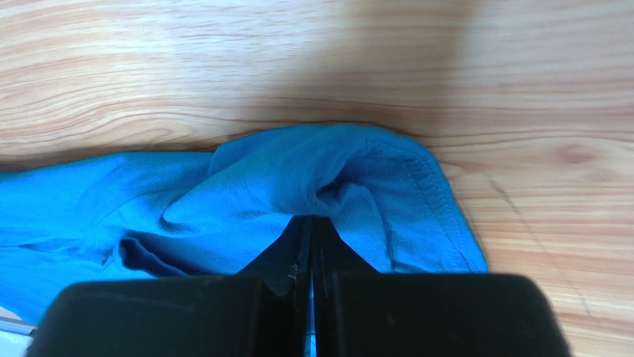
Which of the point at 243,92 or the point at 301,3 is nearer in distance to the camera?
the point at 301,3

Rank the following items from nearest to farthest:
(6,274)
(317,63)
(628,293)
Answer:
1. (317,63)
2. (628,293)
3. (6,274)

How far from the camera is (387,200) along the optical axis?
0.13m

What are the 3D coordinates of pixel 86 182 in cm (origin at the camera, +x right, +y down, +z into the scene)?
(-11.2, 0.2, 16.5)

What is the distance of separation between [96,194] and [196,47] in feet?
0.37

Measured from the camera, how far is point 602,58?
7.9 centimetres

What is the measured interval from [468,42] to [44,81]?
0.470 feet

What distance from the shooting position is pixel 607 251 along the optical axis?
12.9 centimetres

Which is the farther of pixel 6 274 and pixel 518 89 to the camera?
pixel 6 274

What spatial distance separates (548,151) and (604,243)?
55 millimetres

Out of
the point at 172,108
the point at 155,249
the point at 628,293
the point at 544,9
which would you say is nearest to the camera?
the point at 544,9

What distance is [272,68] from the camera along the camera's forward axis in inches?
3.94

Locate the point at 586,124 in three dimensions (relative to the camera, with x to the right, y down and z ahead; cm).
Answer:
(7.3, -1.5, 9.2)

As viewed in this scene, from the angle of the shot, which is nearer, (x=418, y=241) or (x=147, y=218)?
(x=418, y=241)

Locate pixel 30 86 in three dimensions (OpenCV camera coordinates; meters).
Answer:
(-0.109, -0.035, 0.128)

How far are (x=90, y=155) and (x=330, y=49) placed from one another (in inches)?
4.99

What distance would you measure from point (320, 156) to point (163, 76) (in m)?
0.06

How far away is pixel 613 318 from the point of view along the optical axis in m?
0.16

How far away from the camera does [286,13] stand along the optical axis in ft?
0.28

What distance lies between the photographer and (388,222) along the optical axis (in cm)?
13.4

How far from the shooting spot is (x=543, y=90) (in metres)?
0.09

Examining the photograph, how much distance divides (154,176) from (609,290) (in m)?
0.20

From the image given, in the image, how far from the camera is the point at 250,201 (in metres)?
0.13
